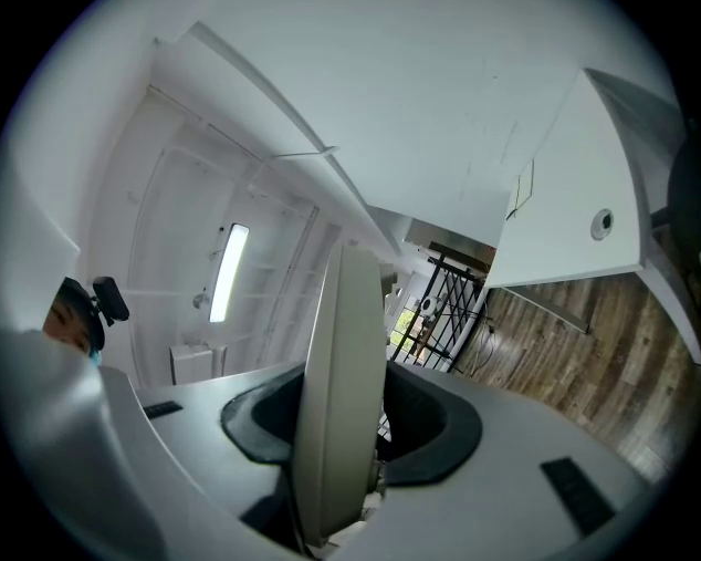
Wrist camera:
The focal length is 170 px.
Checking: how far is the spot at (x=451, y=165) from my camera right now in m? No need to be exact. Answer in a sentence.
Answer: From the viewpoint of this photo, the spot at (x=451, y=165) is 0.8m away.
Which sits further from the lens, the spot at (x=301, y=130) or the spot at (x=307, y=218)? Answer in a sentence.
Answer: Between the spot at (x=307, y=218) and the spot at (x=301, y=130), the object deeper in the scene is the spot at (x=307, y=218).
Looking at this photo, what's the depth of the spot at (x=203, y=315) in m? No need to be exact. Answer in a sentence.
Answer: From the viewpoint of this photo, the spot at (x=203, y=315) is 2.0m away.
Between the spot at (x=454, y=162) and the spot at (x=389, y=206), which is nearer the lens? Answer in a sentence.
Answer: Between the spot at (x=454, y=162) and the spot at (x=389, y=206), the nearer to the camera turns out to be the spot at (x=454, y=162).
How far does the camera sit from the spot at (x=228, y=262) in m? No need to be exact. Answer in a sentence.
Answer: The z-distance from the camera to the spot at (x=228, y=262) is 1.7m.
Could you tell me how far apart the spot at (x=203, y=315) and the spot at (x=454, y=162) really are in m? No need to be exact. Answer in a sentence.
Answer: The estimated distance from the spot at (x=454, y=162) to the spot at (x=203, y=315) is 3.4m.
